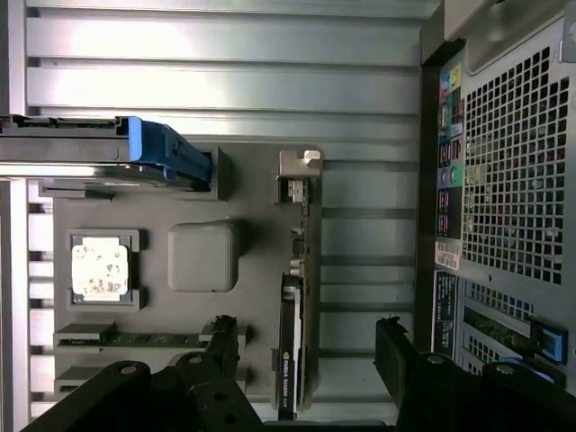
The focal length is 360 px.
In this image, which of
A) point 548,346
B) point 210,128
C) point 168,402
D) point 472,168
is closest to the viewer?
point 168,402

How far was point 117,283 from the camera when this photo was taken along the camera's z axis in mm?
272

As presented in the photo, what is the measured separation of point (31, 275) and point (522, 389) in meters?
0.341

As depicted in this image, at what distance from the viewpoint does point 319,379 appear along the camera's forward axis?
0.988 ft

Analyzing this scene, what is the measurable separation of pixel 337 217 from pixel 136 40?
0.219 m

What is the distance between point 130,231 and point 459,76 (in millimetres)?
269

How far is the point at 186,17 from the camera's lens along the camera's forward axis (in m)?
0.287

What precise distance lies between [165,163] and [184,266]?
0.143 feet

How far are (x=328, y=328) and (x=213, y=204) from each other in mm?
141

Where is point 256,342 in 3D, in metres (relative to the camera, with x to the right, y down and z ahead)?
(-0.026, 0.101, 0.293)

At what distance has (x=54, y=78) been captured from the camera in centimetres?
28.9

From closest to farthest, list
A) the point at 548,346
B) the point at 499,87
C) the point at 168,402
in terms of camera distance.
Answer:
the point at 168,402 → the point at 548,346 → the point at 499,87

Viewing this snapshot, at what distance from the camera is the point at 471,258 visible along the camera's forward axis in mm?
234

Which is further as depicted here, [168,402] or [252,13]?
[252,13]

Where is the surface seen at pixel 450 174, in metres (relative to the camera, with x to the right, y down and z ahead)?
(0.120, -0.034, 0.259)

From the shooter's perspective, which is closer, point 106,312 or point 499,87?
point 499,87

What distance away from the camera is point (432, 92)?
276 millimetres

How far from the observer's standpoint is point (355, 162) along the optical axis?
294 millimetres

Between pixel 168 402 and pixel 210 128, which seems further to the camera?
pixel 210 128

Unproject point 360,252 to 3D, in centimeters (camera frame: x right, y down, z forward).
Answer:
(6.1, 2.7, 29.7)

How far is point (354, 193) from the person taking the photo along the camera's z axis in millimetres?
295

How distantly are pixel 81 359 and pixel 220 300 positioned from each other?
0.124 metres

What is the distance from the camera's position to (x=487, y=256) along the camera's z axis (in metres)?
0.211
